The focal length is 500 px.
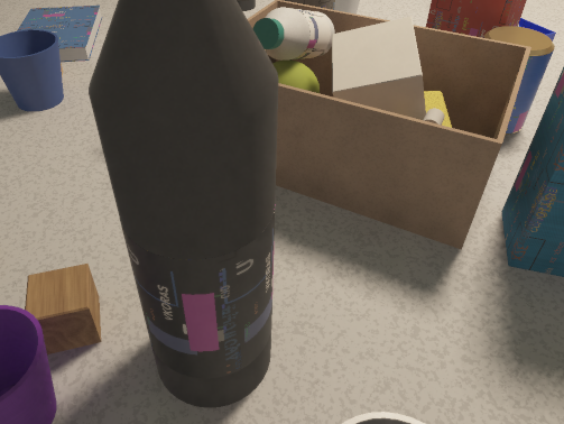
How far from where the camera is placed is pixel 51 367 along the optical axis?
0.371 meters

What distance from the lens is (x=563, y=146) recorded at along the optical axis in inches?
14.87

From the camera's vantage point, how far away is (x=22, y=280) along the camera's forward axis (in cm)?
42.9

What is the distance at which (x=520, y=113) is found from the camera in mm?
596

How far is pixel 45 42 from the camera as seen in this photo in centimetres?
63.3

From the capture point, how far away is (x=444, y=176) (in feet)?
1.426

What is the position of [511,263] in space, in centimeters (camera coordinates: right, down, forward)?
(20.4, 4.5, 45.8)

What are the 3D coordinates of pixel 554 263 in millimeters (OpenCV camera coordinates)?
(235, 43, 446)

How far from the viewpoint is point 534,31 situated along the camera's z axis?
0.580m

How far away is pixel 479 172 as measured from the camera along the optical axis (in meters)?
0.417

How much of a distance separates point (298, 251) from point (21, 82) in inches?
16.27

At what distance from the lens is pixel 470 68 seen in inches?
22.17

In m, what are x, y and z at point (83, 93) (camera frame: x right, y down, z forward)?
(-0.277, -0.165, 0.669)
